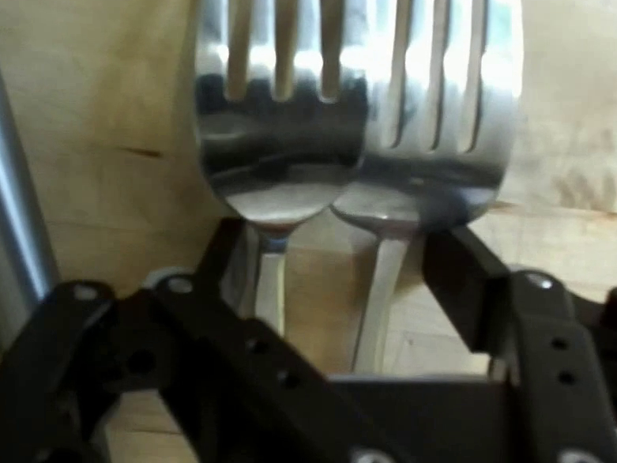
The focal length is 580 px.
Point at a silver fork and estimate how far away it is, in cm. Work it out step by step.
Position in the image: (423, 189)
Edges: (367, 128), (511, 148)
Apparent span = sqrt((511 - 367)^2 + (148 - 128)^2) = 145 px
True span ≈ 3.5 cm
Distance = focal length * true span / apparent span = 580 * 3.5 / 145 = 14.0 cm
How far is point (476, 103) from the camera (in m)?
0.14
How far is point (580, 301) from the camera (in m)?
0.12
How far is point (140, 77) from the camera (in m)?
0.15
